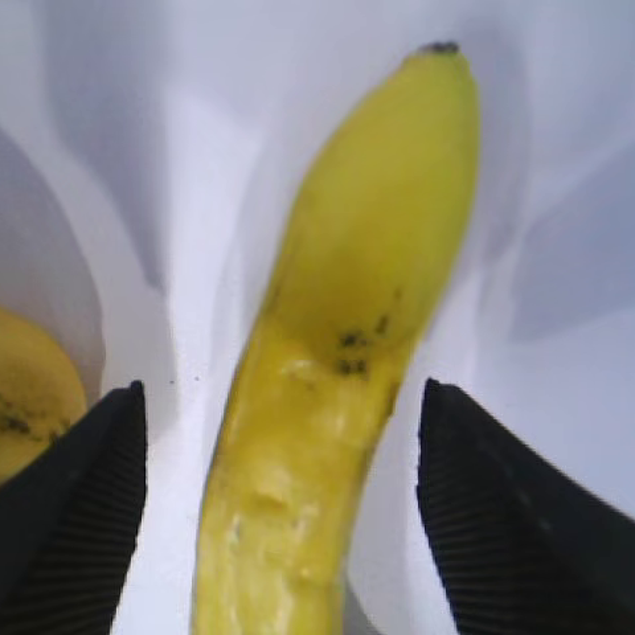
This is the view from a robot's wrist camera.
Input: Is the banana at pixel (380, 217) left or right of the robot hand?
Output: right
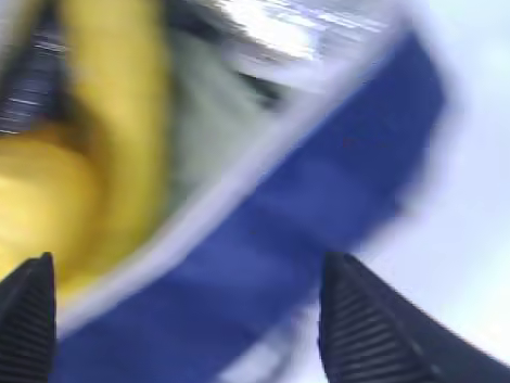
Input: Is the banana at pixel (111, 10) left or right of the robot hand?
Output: left
